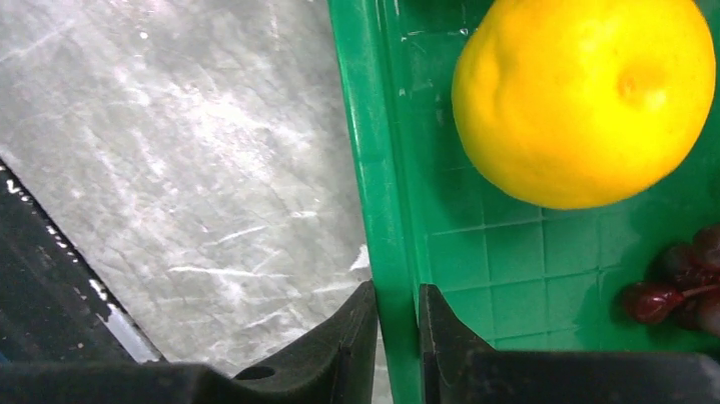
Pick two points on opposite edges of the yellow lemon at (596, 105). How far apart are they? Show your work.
Physical span ≈ 7.2 cm
Opposite edges: (453, 105), (711, 105)
Apparent span = 711 - 453 = 258 px
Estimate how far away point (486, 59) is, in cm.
12.0
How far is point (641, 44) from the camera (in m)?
0.106
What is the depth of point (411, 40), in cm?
16.8
